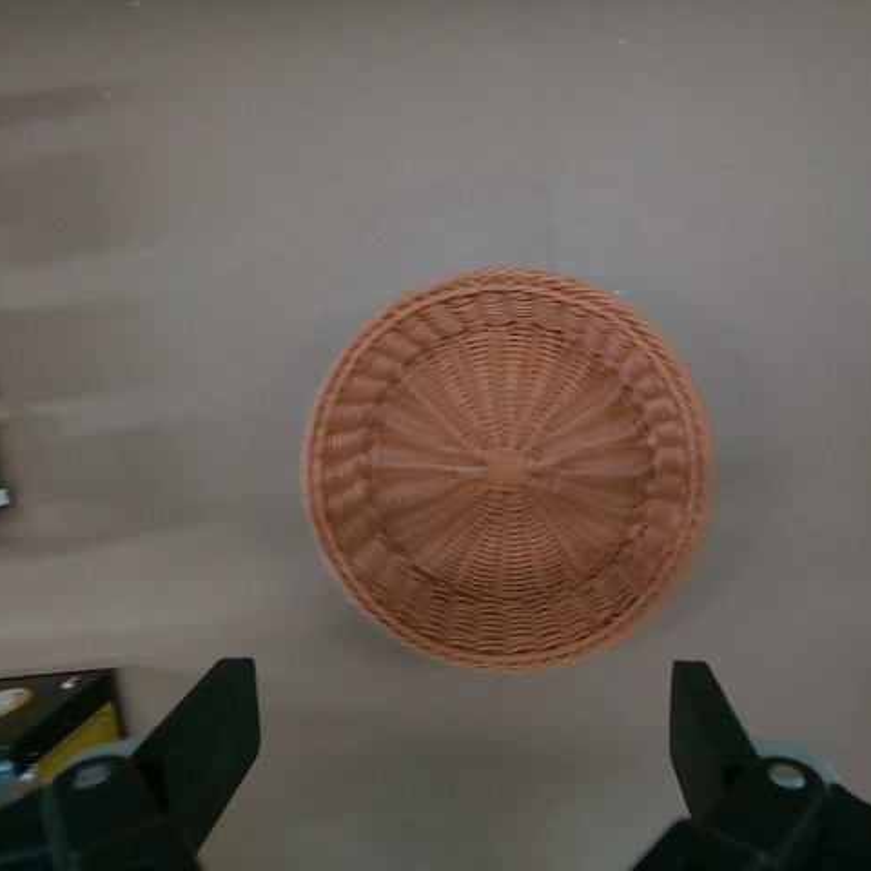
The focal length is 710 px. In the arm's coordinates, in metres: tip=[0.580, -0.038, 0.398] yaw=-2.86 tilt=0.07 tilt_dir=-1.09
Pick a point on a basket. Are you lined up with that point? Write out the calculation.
Basket: pixel (507, 470)
Where the gripper would land: (511, 464)
Error right in the image ≈ -0.003 m
Error up in the image ≈ -0.004 m
Image right, in the arm's axes = (cos(yaw), sin(yaw)) = (cos(-2.86), sin(-2.86)) = (-0.961, -0.278)
Image up, in the arm's axes = (-sin(yaw), cos(yaw)) = (0.278, -0.961)
Move = error right × image right + error up × image up = -0.003 × (-0.961, -0.278) + (-0.004) × (0.278, -0.961) = (0.002, 0.005) m
New position = tip + move = (0.580, -0.038) + (0.002, 0.005) = (0.582, -0.033) m
Distance to move = √(0.002² + 0.005²) = 0.005 m
Lined up (within 0.02 m)? 0.005 < 0.02, so yes
